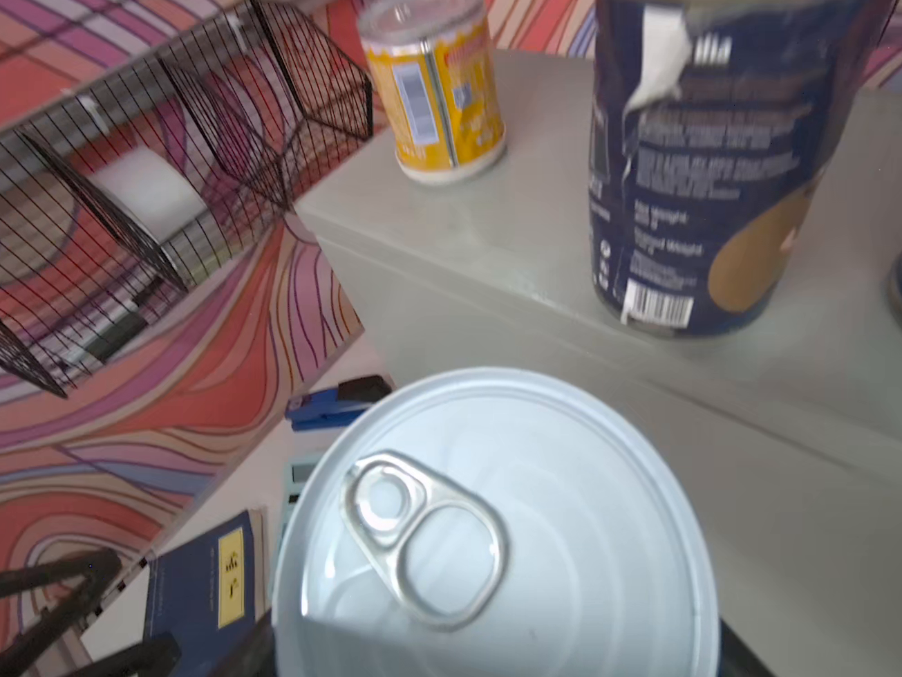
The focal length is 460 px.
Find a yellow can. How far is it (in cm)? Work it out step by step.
Location: (425, 27)
Edge pixels: (381, 96), (492, 68)
Size in pixels = sqrt((492 - 381)^2 + (96 - 68)^2) = 114 px
Real size: about 5.8 cm
Depth = focal length * real size / size in pixels = 460 * 5.8 / 114 = 23.4 cm
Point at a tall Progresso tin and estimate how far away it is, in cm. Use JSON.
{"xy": [738, 27], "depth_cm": 10.3}
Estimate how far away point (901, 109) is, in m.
0.238
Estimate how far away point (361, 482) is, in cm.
8.7
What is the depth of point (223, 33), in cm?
46.1
